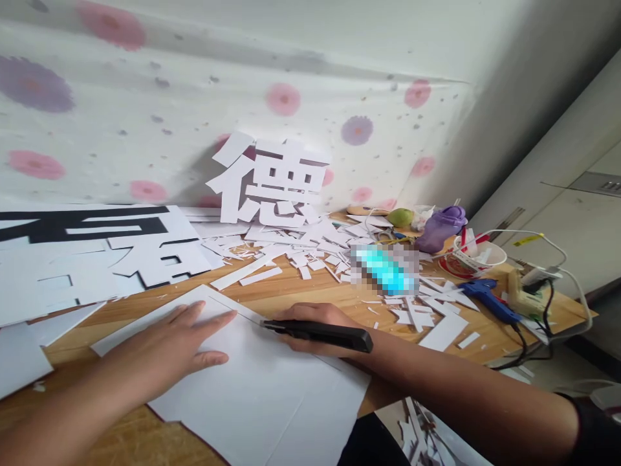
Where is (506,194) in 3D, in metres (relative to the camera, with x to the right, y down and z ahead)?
(0.768, -0.201, 0.734)

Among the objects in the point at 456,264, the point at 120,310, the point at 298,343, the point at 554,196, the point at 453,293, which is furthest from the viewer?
the point at 554,196

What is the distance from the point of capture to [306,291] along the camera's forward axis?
37.9cm

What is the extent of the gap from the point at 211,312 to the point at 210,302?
0.098 ft

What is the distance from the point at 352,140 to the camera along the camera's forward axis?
557mm

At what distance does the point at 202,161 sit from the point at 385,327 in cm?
61.3

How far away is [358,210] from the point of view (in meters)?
0.691

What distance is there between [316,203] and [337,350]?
16.82 inches

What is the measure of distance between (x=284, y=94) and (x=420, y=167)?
0.516 meters

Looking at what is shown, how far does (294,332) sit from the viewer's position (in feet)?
0.817

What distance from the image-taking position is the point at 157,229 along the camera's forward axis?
46.2 cm

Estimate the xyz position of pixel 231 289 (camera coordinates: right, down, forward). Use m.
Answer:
(-0.137, 0.131, 0.369)

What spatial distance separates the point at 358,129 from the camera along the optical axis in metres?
0.539

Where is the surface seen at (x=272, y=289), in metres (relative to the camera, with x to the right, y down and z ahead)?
(-0.068, 0.136, 0.377)

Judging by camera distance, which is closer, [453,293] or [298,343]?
[298,343]

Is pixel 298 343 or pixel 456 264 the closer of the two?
pixel 298 343

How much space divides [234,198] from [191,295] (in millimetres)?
280

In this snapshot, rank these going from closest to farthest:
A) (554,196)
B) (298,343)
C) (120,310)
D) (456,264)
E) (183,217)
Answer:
(298,343) → (120,310) → (456,264) → (183,217) → (554,196)

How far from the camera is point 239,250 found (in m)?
0.472

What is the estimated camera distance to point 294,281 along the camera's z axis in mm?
398

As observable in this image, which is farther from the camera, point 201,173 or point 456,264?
point 201,173

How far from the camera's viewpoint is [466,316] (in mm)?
353

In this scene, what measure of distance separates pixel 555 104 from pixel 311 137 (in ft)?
2.687
